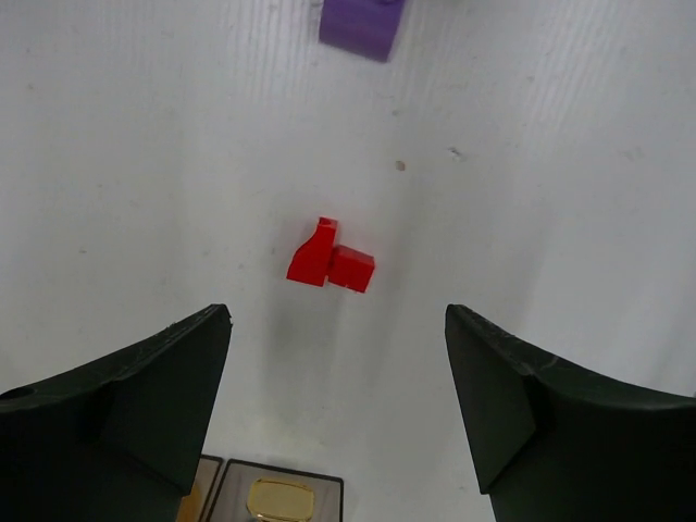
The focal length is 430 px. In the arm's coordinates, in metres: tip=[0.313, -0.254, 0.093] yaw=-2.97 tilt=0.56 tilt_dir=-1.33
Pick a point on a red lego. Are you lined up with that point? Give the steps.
Red lego: pixel (351, 269)
Where the gripper would land: (344, 257)
Error right in the image ~ 0.004 m
Error up in the image ~ -0.006 m
Image right, in the arm's axes = (cos(yaw), sin(yaw)) = (cos(-2.97), sin(-2.97)) = (-0.985, -0.171)
Image up, in the arm's axes = (-sin(yaw), cos(yaw)) = (0.171, -0.985)
Move = error right * image right + error up * image up = 0.004 * (-0.985, -0.171) + (-0.006) * (0.171, -0.985) = (-0.005, 0.005) m
New position = tip + move = (0.313, -0.254) + (-0.005, 0.005) = (0.308, -0.249) m
Distance to move = sqrt((-0.005)**2 + 0.005**2) = 0.007 m
Lined up (within 0.02 m)? 0.007 < 0.02, so yes
